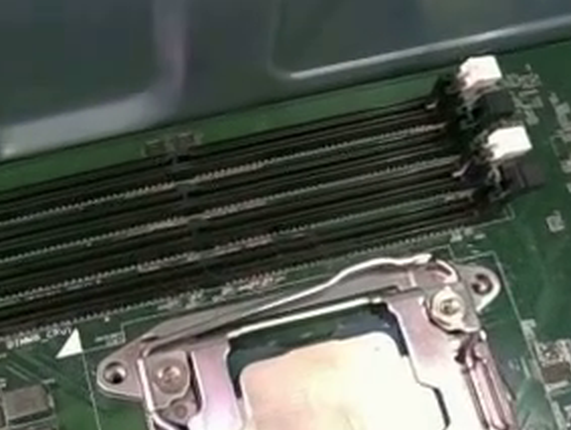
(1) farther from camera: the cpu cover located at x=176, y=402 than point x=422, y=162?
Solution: No.
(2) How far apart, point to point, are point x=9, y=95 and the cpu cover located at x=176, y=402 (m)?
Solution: ~0.084 meters.
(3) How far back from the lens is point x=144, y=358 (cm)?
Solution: ~18.4 centimeters.
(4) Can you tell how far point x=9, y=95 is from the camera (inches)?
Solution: ~7.5 inches.
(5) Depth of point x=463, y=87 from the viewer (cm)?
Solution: ~21.4 centimeters.
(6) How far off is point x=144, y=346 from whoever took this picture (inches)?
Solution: ~7.4 inches.
